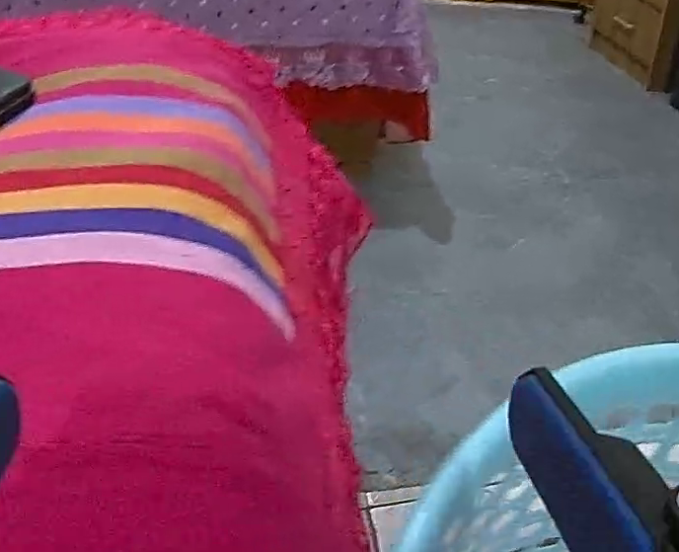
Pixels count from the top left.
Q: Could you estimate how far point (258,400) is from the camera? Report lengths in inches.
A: I'd say 8.3 in.
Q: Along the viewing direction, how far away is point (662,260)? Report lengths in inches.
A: Roughly 43.1 in from the viewpoint.
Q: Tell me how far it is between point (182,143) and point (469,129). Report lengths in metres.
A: It comes to 1.240 m.
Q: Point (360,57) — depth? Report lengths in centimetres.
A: It's roughly 98.2 cm from the lens.
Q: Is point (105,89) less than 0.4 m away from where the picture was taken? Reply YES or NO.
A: YES.
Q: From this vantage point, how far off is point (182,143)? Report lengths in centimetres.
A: Point (182,143) sits about 30.1 cm away.
